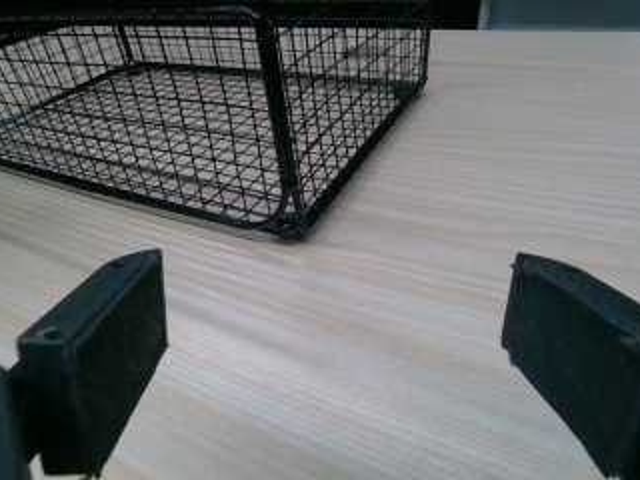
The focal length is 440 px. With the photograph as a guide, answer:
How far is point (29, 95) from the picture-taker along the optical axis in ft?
1.409

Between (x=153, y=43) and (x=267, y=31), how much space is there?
0.457 meters

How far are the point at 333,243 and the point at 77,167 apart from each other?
0.200 metres

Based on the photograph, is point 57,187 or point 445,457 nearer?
point 445,457

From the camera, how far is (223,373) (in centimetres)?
15.9

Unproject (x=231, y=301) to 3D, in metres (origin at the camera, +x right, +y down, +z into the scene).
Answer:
(-0.039, 0.026, 0.187)

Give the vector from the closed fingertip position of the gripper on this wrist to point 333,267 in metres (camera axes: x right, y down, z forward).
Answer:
(0.004, 0.006, 0.087)

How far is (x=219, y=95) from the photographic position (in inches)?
14.65

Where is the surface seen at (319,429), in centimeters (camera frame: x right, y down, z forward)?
(0.0, 6.1, 14.1)

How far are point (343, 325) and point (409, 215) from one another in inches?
3.10

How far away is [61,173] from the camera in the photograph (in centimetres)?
27.4

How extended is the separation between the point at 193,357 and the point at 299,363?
1.63 inches

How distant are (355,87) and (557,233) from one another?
0.212 m

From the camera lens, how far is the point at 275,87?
0.158 m

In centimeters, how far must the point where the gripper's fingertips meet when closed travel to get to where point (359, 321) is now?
6.8

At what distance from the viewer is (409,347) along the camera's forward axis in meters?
0.163

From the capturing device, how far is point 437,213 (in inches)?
8.84

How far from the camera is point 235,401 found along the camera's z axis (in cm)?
15.0

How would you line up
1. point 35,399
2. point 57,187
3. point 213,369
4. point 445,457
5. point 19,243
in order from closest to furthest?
1. point 35,399
2. point 445,457
3. point 213,369
4. point 19,243
5. point 57,187

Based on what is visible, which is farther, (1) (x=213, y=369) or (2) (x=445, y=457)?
(1) (x=213, y=369)

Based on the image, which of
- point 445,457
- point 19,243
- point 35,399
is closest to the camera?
point 35,399

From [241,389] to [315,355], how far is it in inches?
1.17

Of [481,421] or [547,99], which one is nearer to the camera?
[481,421]

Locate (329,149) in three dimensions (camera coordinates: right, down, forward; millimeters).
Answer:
(5, -55, 265)

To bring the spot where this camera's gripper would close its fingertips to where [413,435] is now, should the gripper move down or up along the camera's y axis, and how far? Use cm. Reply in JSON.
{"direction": "down", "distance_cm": 5.4}

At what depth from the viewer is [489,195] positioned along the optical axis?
23.3 centimetres

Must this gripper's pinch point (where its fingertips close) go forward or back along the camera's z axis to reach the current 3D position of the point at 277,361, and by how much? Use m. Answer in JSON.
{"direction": "forward", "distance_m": 0.049}
